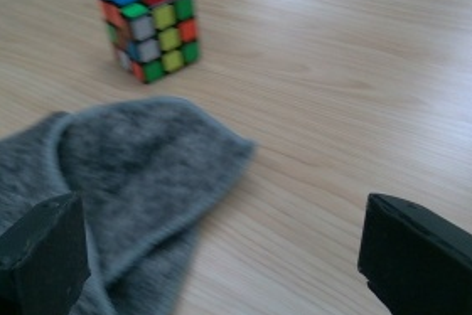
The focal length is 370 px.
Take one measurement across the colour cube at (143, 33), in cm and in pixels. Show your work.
Real span: about 7.1 cm
Endpoints: (110, 37), (197, 27)
Apparent span = sqrt((197 - 110)^2 + (37 - 27)^2) = 88 px
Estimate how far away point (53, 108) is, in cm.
29.0
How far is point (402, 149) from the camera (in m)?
0.23
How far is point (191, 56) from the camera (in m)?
0.30
